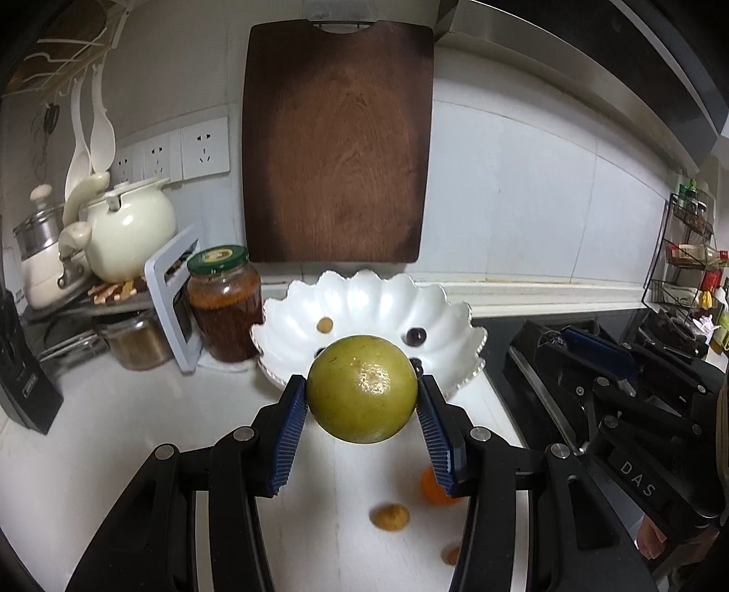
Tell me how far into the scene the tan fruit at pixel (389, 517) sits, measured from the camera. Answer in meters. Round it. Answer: Approx. 0.18 m
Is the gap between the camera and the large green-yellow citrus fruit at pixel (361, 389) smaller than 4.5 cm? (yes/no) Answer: No
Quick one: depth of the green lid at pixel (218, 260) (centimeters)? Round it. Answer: Approx. 30 cm
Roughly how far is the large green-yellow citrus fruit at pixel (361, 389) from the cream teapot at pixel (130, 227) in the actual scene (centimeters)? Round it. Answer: Approx. 36 cm
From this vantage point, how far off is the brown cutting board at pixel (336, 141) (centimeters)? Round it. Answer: Approx. 34 cm
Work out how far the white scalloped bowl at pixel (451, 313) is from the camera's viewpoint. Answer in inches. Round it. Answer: Approx. 15 in
